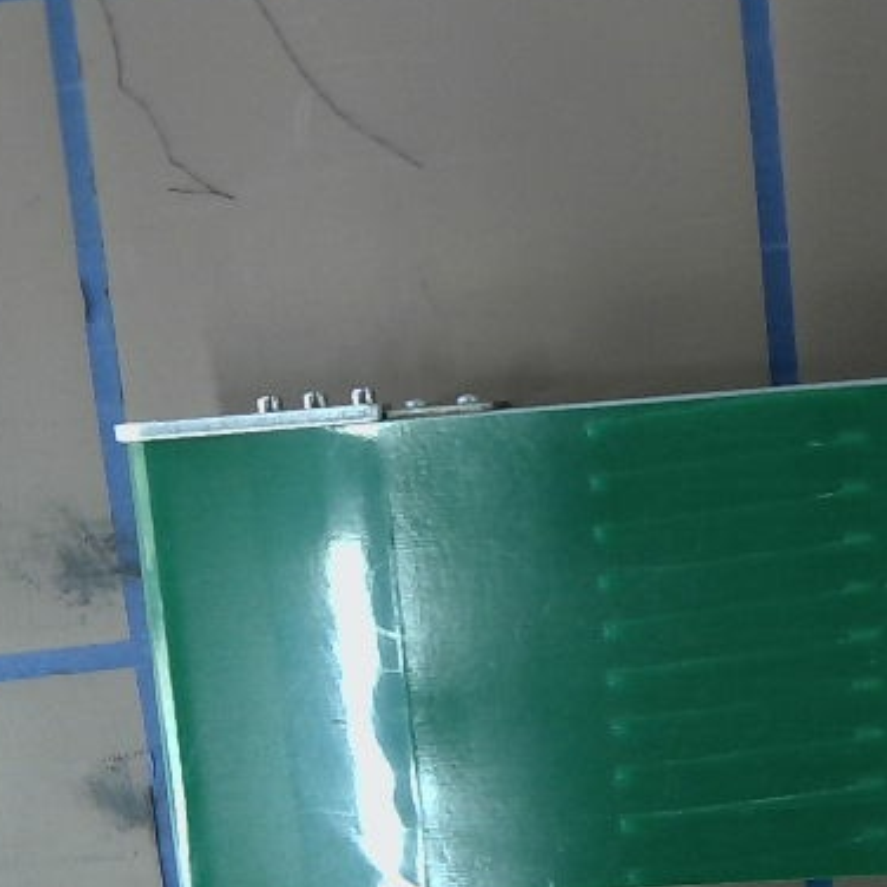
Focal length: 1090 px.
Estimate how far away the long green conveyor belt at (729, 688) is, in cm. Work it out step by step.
Physical size ≈ 14.7 cm
Edge pixels: (708, 397), (743, 879)
Size in the image = sqrt((743 - 708)^2 + (879 - 397)^2) = 483 px
Depth = focal length * physical size / size in the image = 1090 * 14.7 / 483 = 33.2 cm
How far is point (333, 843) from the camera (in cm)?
33.7
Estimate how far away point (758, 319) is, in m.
0.384
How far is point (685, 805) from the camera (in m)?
0.333
